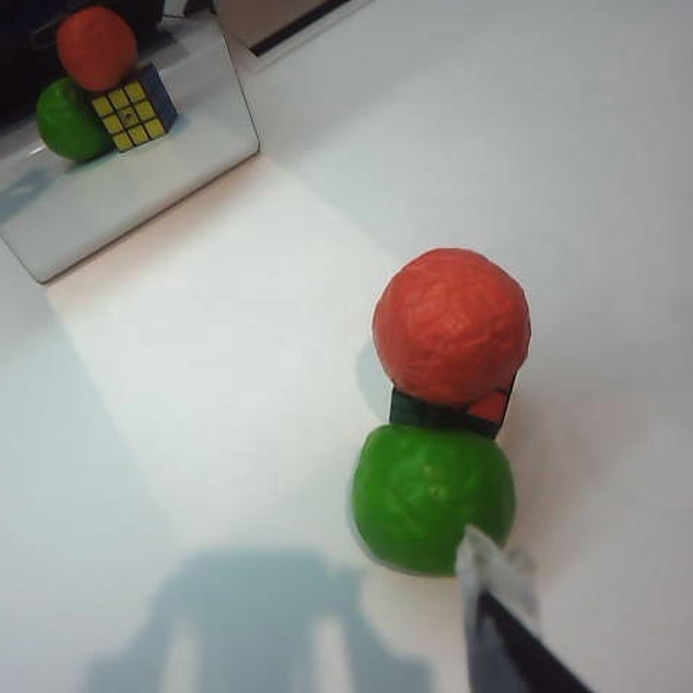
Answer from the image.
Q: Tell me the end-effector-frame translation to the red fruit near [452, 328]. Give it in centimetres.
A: In the end effector's frame, the offset from the fingertips to the red fruit near [452, 328] is 8.7 cm to the right, 5.1 cm down and 18.9 cm forward.
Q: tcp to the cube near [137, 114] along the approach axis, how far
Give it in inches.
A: The cube near [137, 114]: 15.6 in.
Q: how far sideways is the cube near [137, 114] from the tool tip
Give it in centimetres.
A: Roughly 8.2 cm to the left for the cube near [137, 114].
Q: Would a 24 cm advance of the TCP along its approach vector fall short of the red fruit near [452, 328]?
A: no
